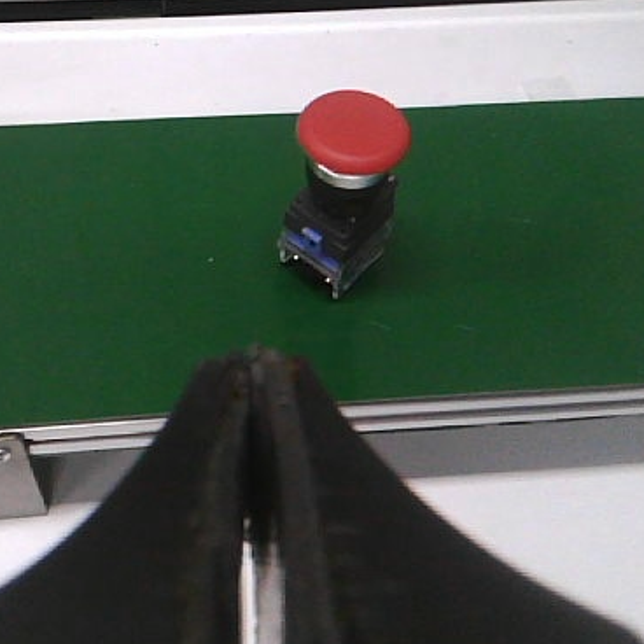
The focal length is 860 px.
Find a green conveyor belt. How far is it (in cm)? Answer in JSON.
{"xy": [7, 275], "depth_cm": 33.3}
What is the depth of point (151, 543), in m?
0.070
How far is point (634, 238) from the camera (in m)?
0.352
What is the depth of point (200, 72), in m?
0.509
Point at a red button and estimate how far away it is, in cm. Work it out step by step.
Location: (354, 133)
Edge pixels: (298, 133), (410, 133)
Size in pixels = 410 - 298 = 112 px
Real size ≈ 3.7 cm
Depth = focal length * real size / size in pixels = 860 * 3.7 / 112 = 28.4 cm
